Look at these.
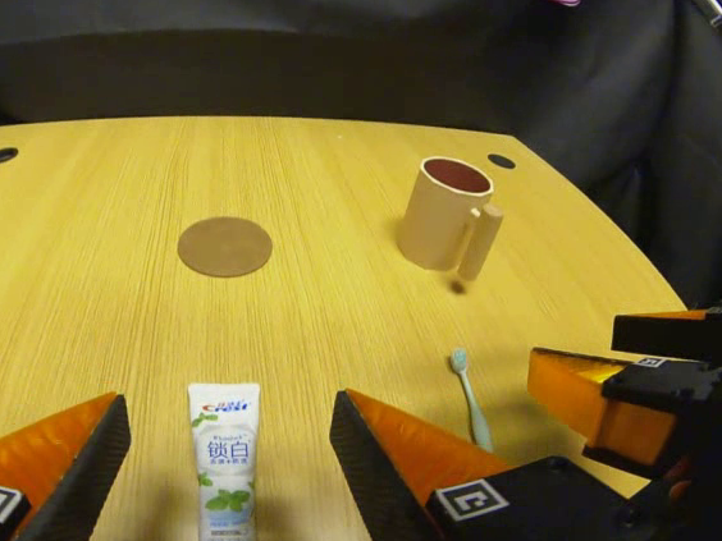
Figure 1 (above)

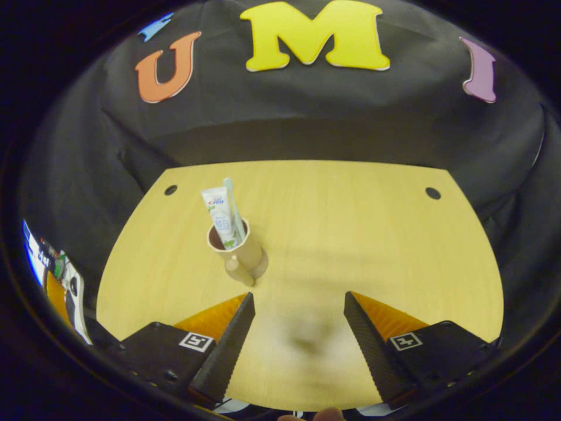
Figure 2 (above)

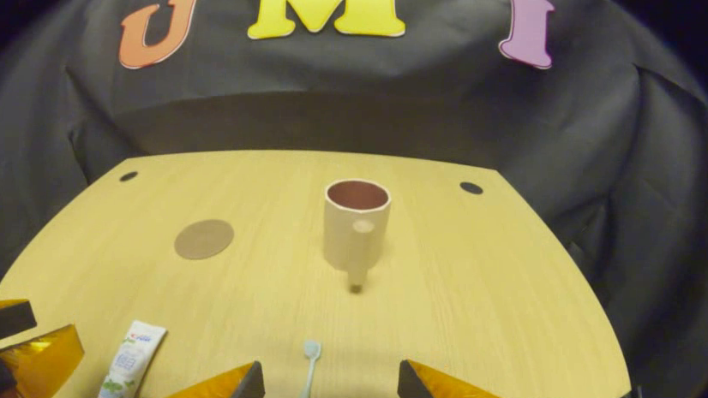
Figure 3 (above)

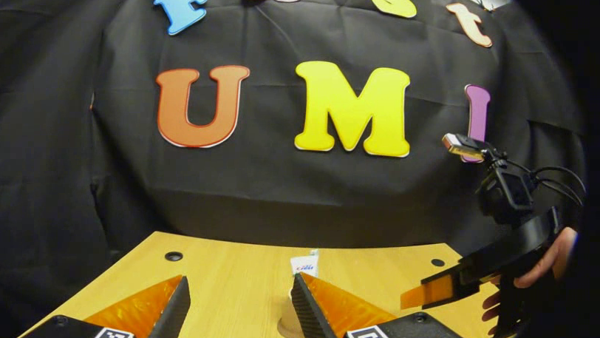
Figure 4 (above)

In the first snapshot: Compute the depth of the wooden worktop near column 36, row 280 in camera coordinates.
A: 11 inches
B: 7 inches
A: 11 inches

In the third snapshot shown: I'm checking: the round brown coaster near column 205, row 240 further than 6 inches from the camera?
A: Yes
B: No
A: Yes

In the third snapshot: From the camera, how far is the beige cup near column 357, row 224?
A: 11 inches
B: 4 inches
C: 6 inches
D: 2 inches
A: 11 inches

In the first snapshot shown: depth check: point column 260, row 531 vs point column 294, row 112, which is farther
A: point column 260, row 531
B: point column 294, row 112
B: point column 294, row 112

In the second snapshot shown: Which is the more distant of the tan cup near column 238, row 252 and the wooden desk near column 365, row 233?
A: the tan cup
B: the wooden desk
B: the wooden desk

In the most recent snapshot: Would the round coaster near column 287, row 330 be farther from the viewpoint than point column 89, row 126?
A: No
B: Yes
A: No

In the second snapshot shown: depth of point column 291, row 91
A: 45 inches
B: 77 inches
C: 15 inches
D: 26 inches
C: 15 inches

